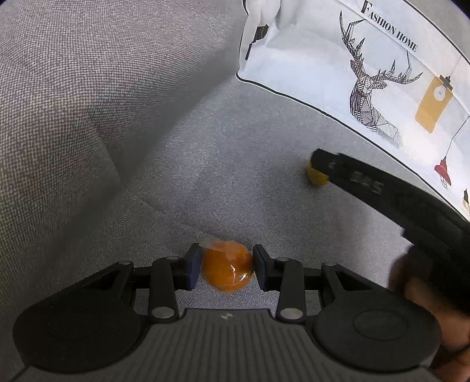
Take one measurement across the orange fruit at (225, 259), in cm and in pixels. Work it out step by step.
Actual span ≈ 3.6 cm
Edge pixels: (224, 240), (229, 293)
Apparent span = √((229 − 224)² + (293 − 240)²) = 53 px
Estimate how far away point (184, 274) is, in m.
0.099
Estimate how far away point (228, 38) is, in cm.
15.6
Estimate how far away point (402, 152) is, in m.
0.282
